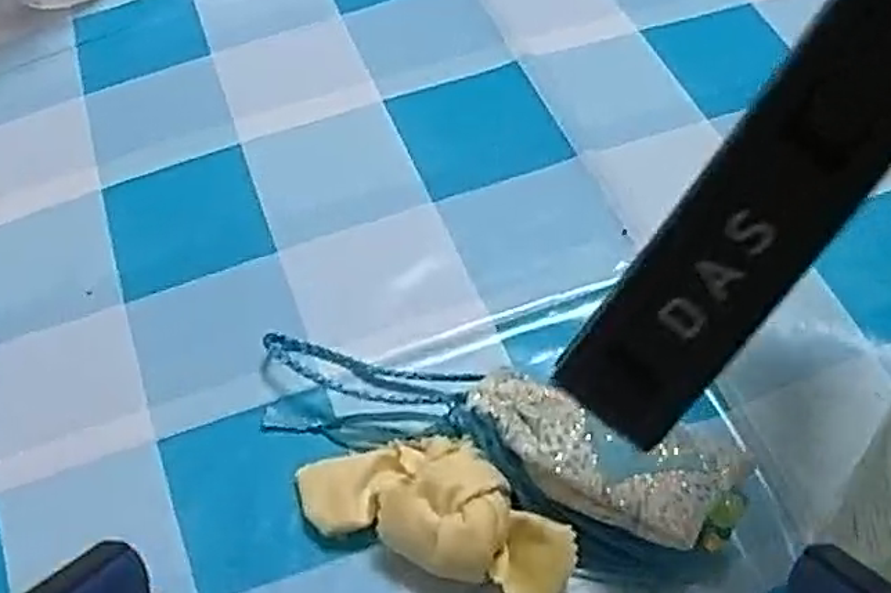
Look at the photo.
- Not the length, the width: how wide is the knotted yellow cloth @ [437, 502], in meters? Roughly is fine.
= 0.04
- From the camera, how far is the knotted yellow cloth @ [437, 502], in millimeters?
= 274
